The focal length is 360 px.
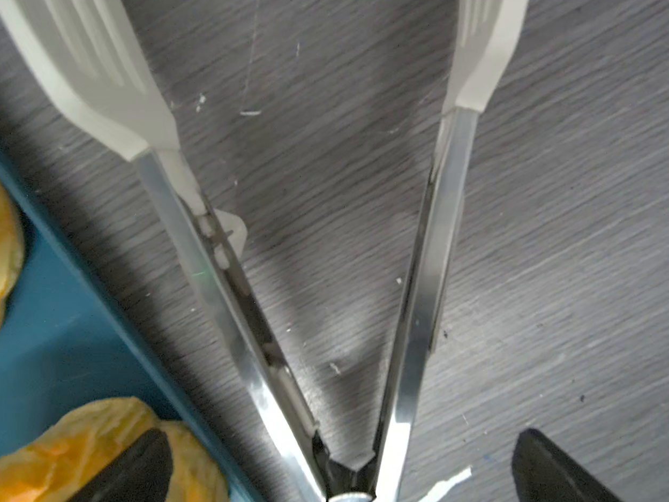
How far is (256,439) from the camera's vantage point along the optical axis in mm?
153

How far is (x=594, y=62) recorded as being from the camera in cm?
12.4

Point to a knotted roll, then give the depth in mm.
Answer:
(20, 472), 112 mm

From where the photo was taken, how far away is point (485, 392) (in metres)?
0.15

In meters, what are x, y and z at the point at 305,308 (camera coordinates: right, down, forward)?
(-0.012, 0.021, 0.143)

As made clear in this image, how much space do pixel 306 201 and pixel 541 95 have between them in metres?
0.09

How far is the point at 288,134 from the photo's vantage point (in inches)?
5.12

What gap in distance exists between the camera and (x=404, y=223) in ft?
0.45

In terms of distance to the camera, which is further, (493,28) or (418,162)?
(418,162)

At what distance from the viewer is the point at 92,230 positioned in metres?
0.14

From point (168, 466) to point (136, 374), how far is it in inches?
2.49

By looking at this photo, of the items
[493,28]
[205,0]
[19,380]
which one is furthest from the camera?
[19,380]

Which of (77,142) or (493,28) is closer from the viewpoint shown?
(493,28)

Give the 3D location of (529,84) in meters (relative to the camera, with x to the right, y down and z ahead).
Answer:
(0.070, -0.056, 0.126)

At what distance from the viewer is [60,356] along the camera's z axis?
0.14 meters

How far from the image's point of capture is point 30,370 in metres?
0.14

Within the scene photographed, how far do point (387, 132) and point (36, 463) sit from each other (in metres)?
0.15

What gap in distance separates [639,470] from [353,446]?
0.411 ft
